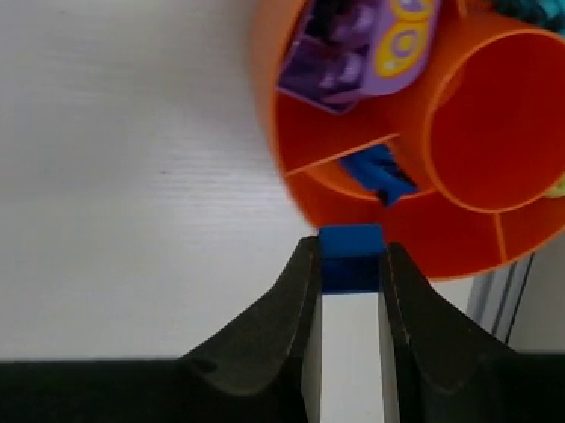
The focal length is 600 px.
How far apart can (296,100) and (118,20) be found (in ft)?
0.286

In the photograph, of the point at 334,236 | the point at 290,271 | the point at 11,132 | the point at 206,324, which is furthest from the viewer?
the point at 206,324

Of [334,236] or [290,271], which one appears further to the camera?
[334,236]

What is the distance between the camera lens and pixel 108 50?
0.264 meters

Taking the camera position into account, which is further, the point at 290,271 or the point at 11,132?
the point at 11,132

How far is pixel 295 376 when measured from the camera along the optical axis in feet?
0.230

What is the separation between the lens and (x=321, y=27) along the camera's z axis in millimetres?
205

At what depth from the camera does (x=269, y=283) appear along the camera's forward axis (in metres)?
0.336

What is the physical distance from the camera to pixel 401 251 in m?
0.128

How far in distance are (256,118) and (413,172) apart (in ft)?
0.325

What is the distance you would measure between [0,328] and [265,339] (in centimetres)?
27.1

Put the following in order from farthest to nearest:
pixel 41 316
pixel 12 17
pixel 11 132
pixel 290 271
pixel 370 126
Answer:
pixel 41 316
pixel 11 132
pixel 12 17
pixel 370 126
pixel 290 271

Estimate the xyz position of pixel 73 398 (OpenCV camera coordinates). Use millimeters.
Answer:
(-11, 10, 35)

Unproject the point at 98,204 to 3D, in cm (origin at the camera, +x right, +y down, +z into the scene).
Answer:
(-8.6, -0.4, 29.7)

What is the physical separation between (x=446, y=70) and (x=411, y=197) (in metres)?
0.127

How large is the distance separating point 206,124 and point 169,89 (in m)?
0.023

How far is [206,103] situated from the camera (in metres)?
0.282

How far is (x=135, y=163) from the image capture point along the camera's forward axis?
29.0 cm

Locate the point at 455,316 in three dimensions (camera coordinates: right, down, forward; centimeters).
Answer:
(2.7, 1.6, 9.2)

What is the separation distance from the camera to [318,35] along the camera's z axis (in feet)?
0.668

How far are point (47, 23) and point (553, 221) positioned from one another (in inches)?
9.00

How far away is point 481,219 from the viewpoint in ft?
0.813

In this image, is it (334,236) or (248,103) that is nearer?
(334,236)
